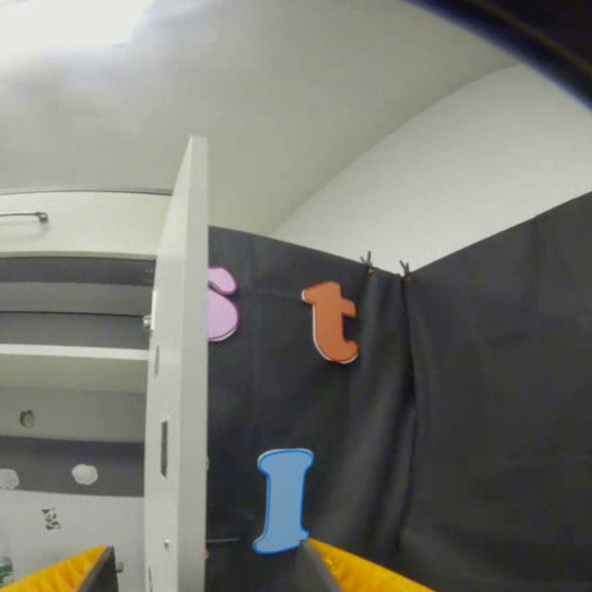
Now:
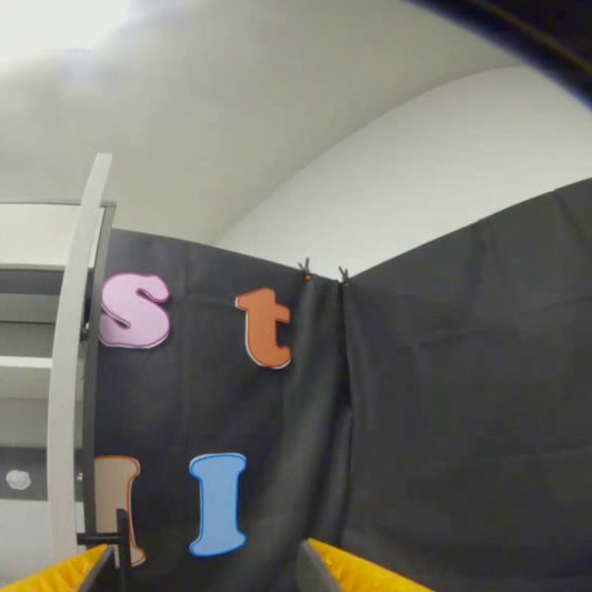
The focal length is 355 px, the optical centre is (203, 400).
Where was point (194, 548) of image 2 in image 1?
[258, 545]
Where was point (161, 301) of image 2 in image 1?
[229, 293]
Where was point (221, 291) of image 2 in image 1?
[288, 284]
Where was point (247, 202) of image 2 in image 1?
[299, 195]
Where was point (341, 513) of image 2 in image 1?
[402, 512]
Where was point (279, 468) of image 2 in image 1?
[345, 465]
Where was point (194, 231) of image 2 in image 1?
[248, 225]
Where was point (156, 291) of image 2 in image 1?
[223, 283]
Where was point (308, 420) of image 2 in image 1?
[374, 416]
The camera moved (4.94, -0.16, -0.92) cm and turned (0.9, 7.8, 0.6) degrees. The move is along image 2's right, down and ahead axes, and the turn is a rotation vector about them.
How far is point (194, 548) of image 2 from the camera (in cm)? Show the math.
In image 1: (258, 545)
Lens distortion: too large to triangulate
Estimated depth: about 78.9 cm
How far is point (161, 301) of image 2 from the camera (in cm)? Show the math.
In image 1: (229, 293)
Lens distortion: too large to triangulate
Estimated depth: about 85.9 cm
